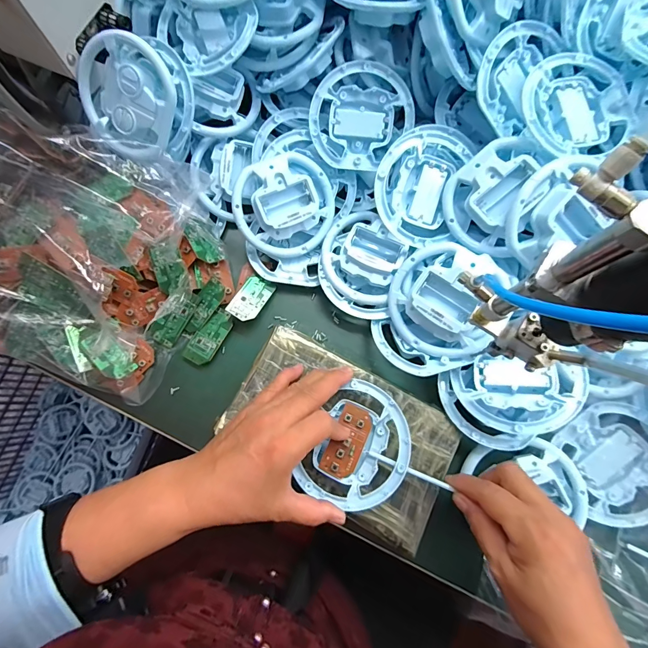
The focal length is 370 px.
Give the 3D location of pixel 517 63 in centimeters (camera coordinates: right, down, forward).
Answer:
(17.5, -23.7, 32.9)

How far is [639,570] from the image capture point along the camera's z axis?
0.345 meters

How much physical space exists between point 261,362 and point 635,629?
1.240 feet

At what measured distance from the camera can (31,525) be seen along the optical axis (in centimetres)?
25.6

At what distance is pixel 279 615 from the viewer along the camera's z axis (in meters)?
0.310

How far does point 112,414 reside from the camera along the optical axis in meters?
0.999

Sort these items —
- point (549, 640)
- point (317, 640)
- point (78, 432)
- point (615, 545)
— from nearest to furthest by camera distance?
point (549, 640) → point (317, 640) → point (615, 545) → point (78, 432)

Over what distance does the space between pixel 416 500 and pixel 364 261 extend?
8.79 inches

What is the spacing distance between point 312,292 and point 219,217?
0.436 ft

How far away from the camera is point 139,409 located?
1.240 ft

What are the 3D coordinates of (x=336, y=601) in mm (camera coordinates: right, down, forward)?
(12, 284, 390)

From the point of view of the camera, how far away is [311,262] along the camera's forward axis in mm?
391

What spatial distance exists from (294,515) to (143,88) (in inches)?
15.55

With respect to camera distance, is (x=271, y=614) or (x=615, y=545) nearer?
(x=271, y=614)

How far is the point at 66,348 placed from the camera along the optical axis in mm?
331

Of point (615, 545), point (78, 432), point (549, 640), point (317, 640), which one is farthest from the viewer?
point (78, 432)

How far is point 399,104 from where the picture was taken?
14.56 inches

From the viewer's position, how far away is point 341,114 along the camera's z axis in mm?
370

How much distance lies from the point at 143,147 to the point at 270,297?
0.652 feet

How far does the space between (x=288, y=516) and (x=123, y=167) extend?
33.9 centimetres

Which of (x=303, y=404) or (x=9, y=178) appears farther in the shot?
(x=9, y=178)

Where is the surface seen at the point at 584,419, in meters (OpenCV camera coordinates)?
(0.239, 0.087, 0.352)

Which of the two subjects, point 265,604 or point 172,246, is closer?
point 265,604
